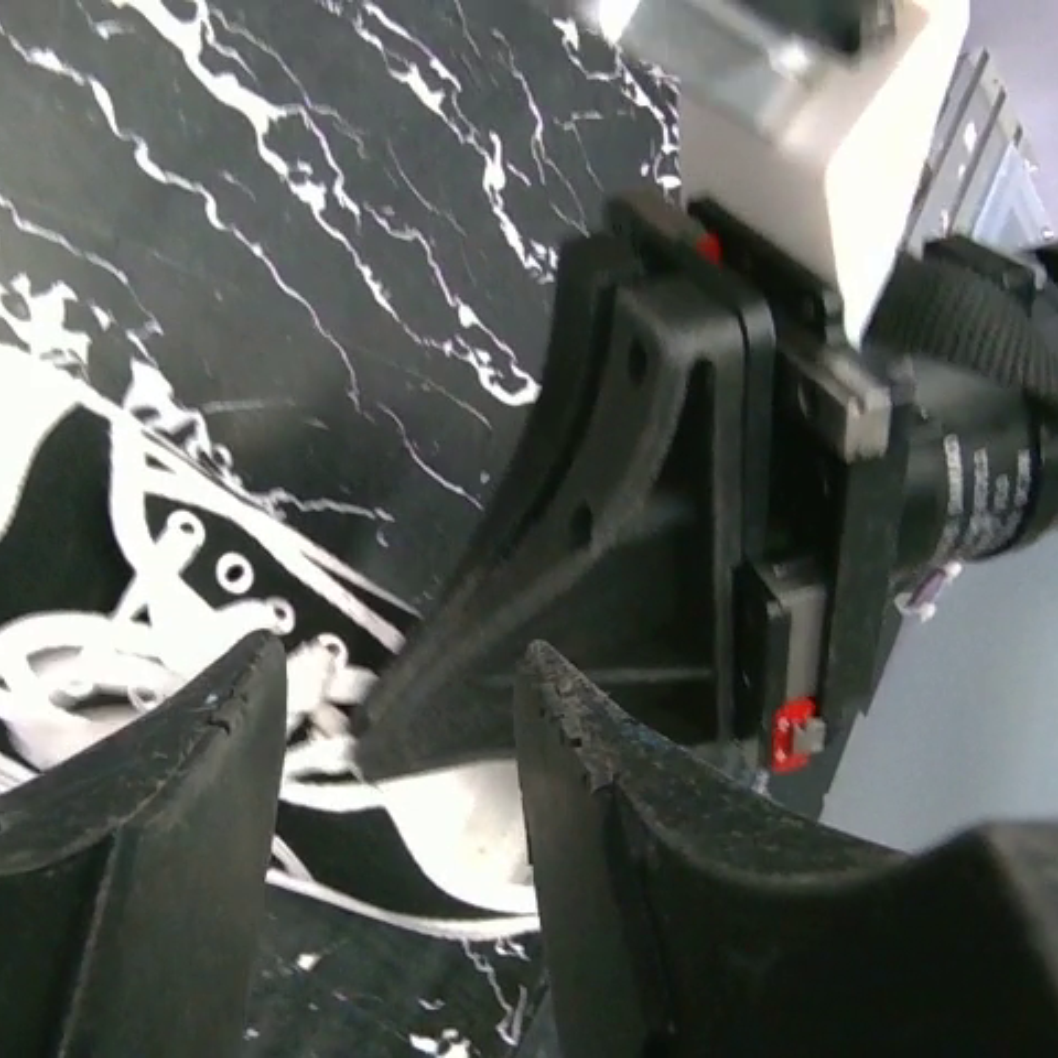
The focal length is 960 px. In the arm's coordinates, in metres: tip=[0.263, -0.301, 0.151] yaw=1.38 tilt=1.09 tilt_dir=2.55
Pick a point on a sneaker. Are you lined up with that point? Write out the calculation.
Sneaker: pixel (3, 567)
Going straight down, the gripper lands at: (174, 638)
Gap right in the image ~ -0.036 m
Gap up in the image ~ 0.016 m
Image right, in the arm's axes = (cos(yaw), sin(yaw)) = (cos(1.38), sin(1.38)) = (0.190, 0.982)
Image up, in the arm's axes = (-sin(yaw), cos(yaw)) = (-0.982, 0.190)
Move = gap right * image right + gap up * image up = -0.036 * (0.190, 0.982) + 0.016 * (-0.982, 0.190) = (-0.023, -0.032) m
New position = tip + move = (0.263, -0.301) + (-0.023, -0.032) = (0.240, -0.333) m
Length of the move = sqrt((-0.023)**2 + (-0.032)**2) = 0.039 m
Lined up (within 0.02 m)? 0.039 >= 0.02, so no
